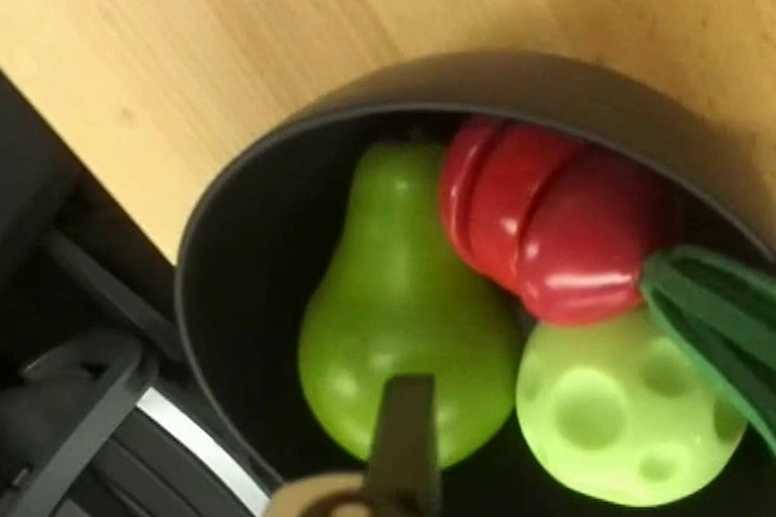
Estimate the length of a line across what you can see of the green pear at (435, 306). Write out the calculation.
True span ≈ 5.4 cm
Endpoints: (318, 288), (516, 320)
Span in the image = √((516 - 318)² + (320 - 288)²) = 201 px
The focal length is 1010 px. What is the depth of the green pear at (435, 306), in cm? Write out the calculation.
Depth = focal length × true span / span in the image = 1010 × 5.4 / 201 = 27.1 cm
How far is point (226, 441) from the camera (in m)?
1.28
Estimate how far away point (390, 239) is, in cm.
26.0
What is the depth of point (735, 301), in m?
0.21
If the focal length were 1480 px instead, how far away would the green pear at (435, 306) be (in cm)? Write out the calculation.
Depth = focal length × true span / span in the image = 1480 × 5.4 / 201 = 39.8 cm
